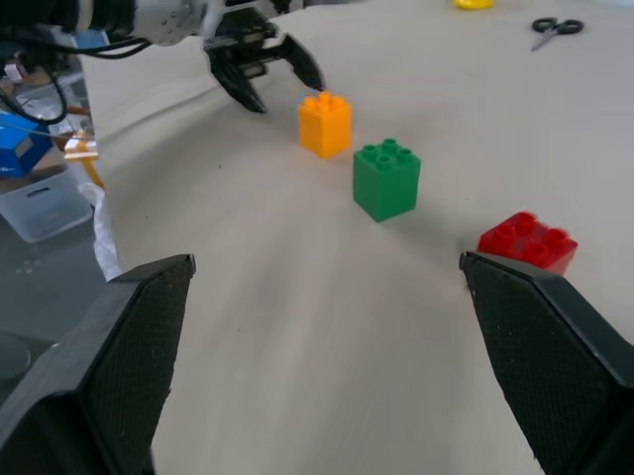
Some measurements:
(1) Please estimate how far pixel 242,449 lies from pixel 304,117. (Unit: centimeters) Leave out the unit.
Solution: 24.1
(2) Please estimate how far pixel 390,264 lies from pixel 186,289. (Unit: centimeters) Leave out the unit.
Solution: 14.6
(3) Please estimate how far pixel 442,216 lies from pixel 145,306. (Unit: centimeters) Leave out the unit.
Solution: 21.8
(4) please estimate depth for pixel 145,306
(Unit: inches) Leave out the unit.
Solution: 2.9
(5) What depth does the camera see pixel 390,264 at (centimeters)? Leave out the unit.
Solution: 22.5
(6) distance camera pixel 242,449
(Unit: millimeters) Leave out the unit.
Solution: 156
